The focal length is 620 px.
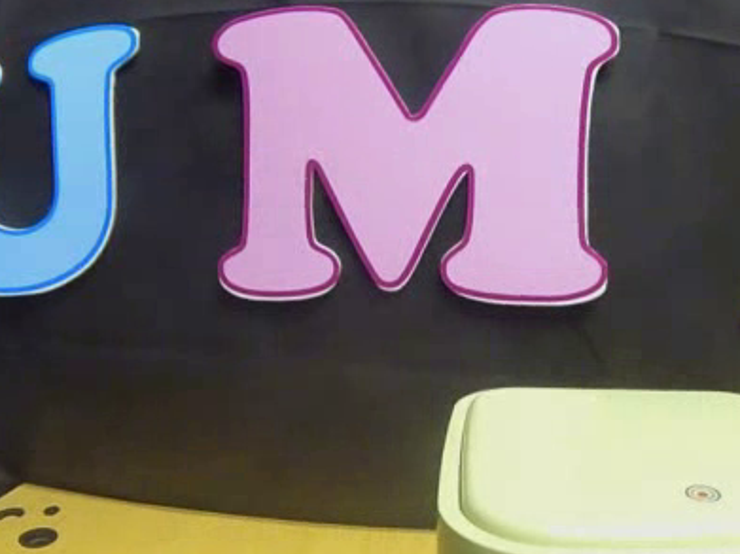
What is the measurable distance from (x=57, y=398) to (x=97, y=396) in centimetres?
6.2

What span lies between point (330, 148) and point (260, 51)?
122 mm

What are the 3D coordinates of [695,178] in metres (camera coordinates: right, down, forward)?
(0.278, -0.107, 0.473)

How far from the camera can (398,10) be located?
485 mm

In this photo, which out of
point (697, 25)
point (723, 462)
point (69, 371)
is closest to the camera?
point (723, 462)

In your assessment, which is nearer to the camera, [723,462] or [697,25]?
[723,462]

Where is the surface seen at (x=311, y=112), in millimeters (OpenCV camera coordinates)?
(-52, -163, 514)

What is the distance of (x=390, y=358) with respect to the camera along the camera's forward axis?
570 millimetres

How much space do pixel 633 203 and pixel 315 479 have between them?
1.532 ft

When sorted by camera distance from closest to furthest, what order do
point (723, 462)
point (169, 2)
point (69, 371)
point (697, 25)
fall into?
point (723, 462), point (697, 25), point (169, 2), point (69, 371)

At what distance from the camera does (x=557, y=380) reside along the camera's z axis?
0.55 metres

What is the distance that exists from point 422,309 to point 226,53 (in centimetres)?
32.3

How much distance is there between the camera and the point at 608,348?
528mm

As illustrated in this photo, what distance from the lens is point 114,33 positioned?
1.698ft

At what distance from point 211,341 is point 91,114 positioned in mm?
287

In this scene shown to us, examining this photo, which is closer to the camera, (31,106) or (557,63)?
(557,63)

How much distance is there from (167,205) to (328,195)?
158 millimetres

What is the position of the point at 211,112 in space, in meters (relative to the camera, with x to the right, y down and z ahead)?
(-0.146, -0.174, 0.531)

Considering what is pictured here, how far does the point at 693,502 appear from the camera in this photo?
182 mm

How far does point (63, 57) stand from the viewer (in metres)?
0.53

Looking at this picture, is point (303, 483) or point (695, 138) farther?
point (303, 483)

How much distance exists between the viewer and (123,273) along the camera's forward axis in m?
0.58

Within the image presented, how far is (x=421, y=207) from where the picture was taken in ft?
1.70
